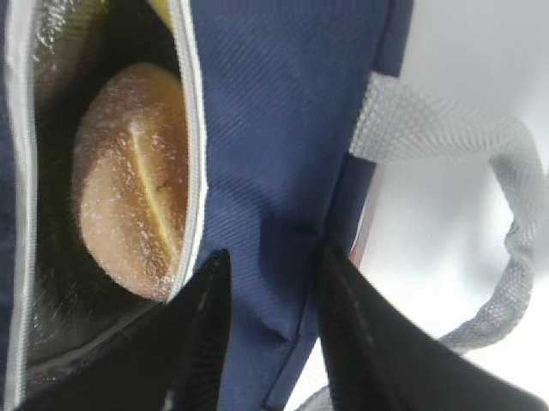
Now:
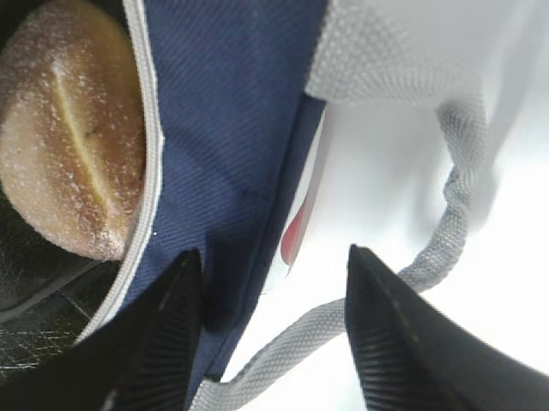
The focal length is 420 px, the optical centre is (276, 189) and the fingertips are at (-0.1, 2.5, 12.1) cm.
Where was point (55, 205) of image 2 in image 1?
[126, 251]
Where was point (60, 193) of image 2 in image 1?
[131, 241]
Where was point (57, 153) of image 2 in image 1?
[130, 204]
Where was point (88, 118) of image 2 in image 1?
[160, 173]
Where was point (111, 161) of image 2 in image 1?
[177, 212]
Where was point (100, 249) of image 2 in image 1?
[162, 292]
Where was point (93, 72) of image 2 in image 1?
[165, 132]
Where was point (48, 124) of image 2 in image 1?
[124, 178]
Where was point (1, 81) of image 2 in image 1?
[84, 140]
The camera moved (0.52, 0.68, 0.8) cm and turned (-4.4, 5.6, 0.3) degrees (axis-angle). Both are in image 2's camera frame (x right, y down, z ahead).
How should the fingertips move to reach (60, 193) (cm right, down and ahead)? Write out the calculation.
In image 1: (131, 241)
Lens distortion: small, but there's too little parallax to triangulate reliably
Estimated depth ≈ 16.3 cm
Right of the camera = (x − centre x) × depth / focal length = (60 − 276) × 16.3 / 420 = -8.4 cm
Down from the camera = (y − centre y) × depth / focal length = (193 − 189) × 16.3 / 420 = 0.2 cm
Offset = (right, down, depth) − fingertips = (-8.4, 0.2, 16.3) − (-0.1, 2.5, 12.1) = (-8.3, -2.3, 4.2) cm
Between the fingers? no
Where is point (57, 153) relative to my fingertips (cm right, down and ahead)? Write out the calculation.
In image 1: (130, 204)
Lens distortion: small
Corrected for the turn = (130, 204) rotated by (4.4, -5.6, -0.3) degrees = (82, 173)
Parallax in x = 82 − 57 = 25 px
Pixels from centre = 82 − 276 = -194 px
Depth = (focal length × move right − pixels from centre × move ahead) / parallax = (420 × 0.52 − (-194) × 0.8) / 25 = (218.4 − (-155.2)) / 25 = 373.6 / 25 = 14.9 cm
Right of the camera = (x − centre x) × depth / focal length = (57 − 276) × 14.9 / 420 = -7.8 cm
Down from the camera = (y − centre y) × depth / focal length = (153 − 189) × 14.9 / 420 = -1.3 cm
Offset = (right, down, depth) − fingertips = (-7.8, -1.3, 14.9) − (-0.1, 2.5, 12.1) = (-7.7, -3.8, 2.8) cm
Between the fingers? no
